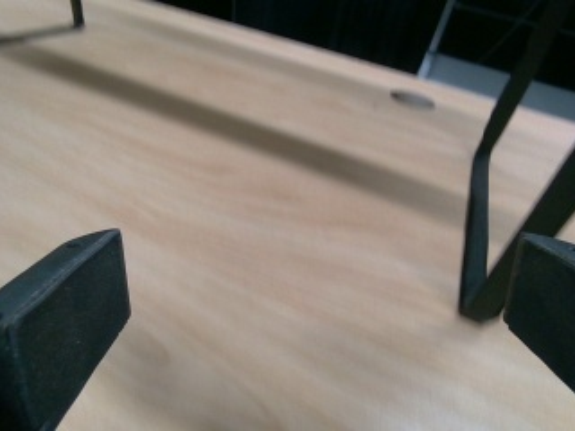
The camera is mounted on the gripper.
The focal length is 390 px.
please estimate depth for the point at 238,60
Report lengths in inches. Maybe 17.0 inches.
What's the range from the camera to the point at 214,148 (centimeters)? The depth is 27.1 centimeters.
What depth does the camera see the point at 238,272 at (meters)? Roughly 0.185 meters.
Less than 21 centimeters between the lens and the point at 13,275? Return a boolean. True
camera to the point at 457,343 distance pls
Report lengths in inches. The point at 457,343 sits about 6.8 inches away.
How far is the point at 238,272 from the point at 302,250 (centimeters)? About 3.8 centimeters apart.
